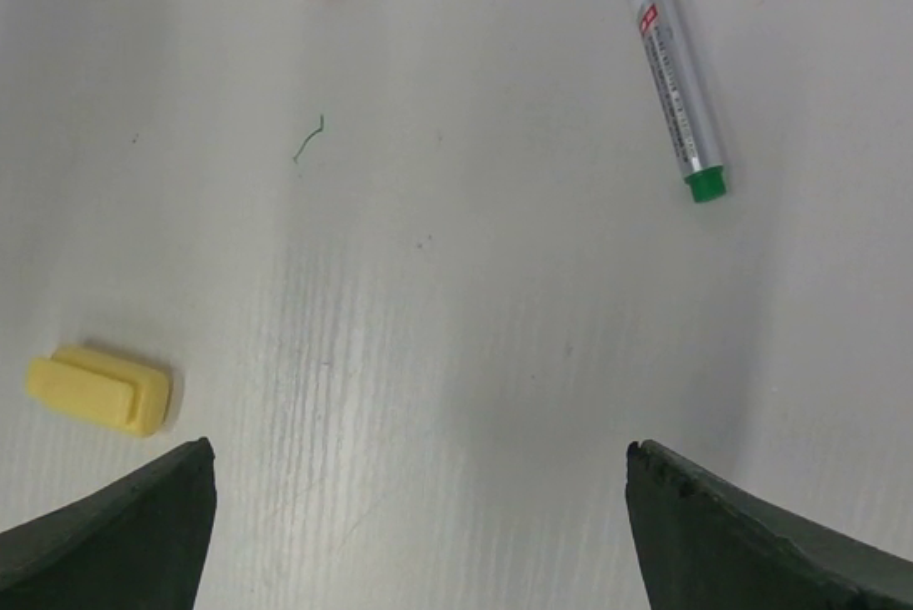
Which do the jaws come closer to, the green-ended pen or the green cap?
green cap

